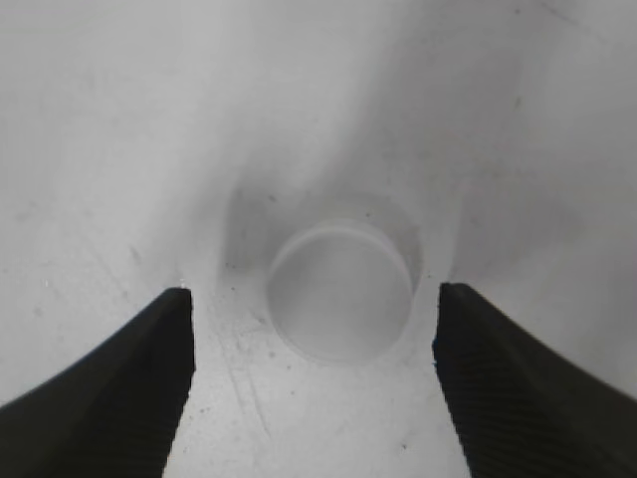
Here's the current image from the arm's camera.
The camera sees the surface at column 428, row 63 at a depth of 0.12 m.
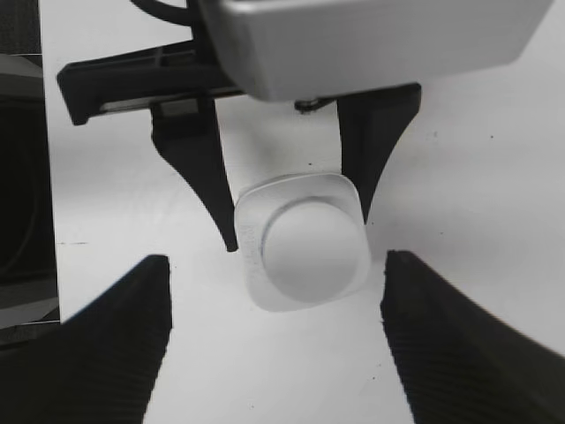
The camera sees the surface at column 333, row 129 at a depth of 0.29 m.
